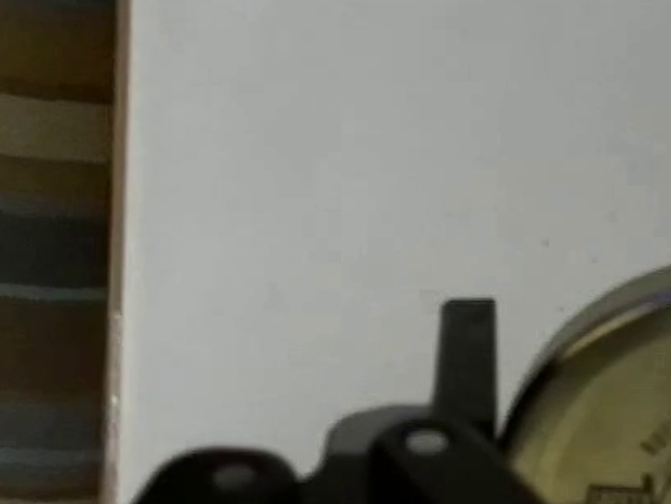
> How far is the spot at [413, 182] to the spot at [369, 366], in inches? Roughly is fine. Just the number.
2
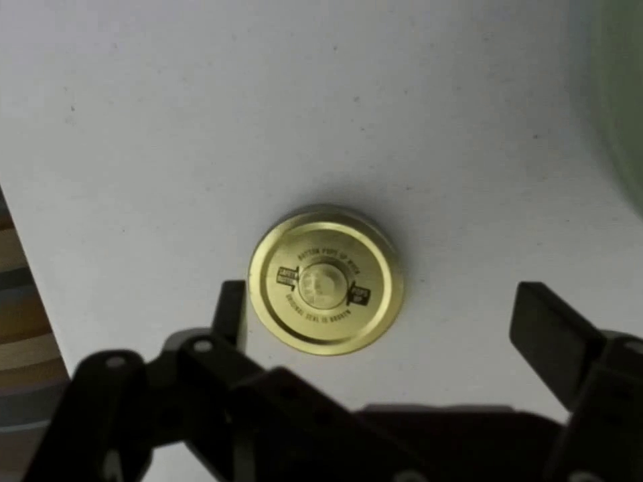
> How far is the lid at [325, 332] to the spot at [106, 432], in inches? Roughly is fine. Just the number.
5
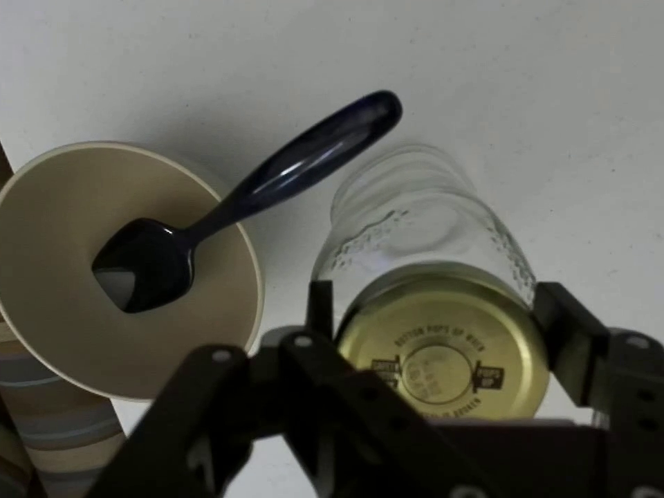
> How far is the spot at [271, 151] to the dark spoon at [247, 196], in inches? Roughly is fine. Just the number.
4
